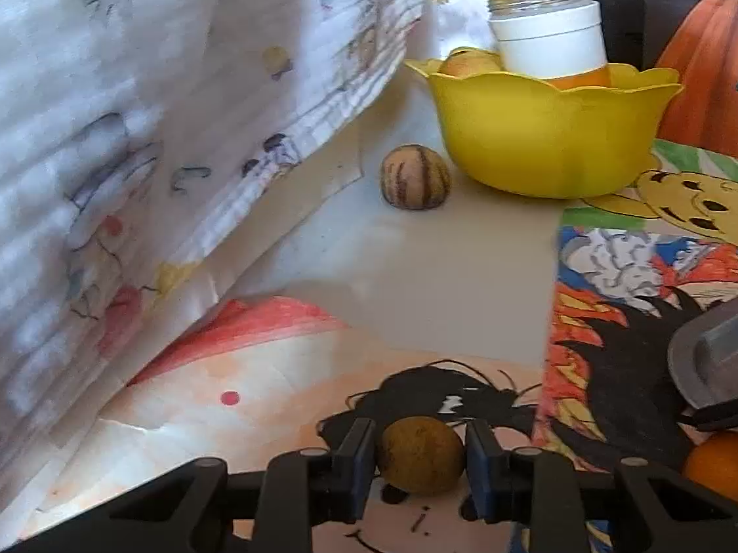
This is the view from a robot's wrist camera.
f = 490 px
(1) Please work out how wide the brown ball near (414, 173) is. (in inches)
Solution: 2.0 inches.
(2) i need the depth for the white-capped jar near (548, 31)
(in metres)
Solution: 0.280 metres.
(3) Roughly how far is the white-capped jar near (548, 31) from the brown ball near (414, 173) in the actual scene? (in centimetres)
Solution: 13.9 centimetres.
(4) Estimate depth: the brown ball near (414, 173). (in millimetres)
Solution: 331 millimetres.
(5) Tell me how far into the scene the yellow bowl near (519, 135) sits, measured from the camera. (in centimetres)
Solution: 30.3 centimetres.
